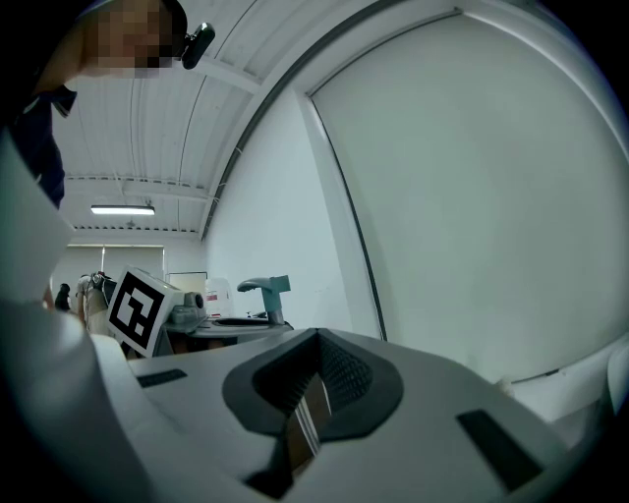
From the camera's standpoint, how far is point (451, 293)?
422 millimetres

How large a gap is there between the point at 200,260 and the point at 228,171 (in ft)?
8.518

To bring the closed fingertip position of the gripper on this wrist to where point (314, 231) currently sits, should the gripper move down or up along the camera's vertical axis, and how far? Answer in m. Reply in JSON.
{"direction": "up", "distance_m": 0.136}

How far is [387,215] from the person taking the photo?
0.604 metres

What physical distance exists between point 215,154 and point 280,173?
5.425 ft

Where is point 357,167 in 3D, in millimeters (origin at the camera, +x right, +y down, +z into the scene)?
(217, -439, 703)

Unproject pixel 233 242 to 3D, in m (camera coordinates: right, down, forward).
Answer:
(-0.863, -0.093, 1.436)

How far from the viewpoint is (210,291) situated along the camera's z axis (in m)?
1.447

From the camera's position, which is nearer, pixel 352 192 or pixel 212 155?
pixel 352 192

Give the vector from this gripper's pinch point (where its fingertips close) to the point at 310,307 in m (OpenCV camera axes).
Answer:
(-0.018, 0.196, 0.517)

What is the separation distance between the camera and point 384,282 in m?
0.612

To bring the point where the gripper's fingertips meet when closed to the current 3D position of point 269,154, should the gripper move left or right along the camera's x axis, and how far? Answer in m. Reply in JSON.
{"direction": "left", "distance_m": 0.335}

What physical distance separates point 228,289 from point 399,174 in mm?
1881

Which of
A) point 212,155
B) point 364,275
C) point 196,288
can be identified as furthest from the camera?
point 196,288

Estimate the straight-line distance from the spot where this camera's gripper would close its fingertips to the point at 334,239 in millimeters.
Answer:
462

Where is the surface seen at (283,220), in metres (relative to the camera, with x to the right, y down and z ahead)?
(-0.174, -0.165, 0.781)

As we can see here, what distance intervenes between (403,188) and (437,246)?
0.908 feet

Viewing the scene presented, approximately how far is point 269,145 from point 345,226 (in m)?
0.920

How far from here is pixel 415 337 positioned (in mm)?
503

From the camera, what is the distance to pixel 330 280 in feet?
1.813

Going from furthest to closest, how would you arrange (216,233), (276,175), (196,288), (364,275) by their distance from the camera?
(196,288) > (216,233) > (276,175) > (364,275)

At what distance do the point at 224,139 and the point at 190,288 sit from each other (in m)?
3.157

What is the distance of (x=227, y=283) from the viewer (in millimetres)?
1582

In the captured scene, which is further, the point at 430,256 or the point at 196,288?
the point at 196,288

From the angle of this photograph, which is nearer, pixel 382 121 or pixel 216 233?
pixel 382 121

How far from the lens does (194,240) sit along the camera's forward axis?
3351 mm

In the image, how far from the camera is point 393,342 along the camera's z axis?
56.9 cm
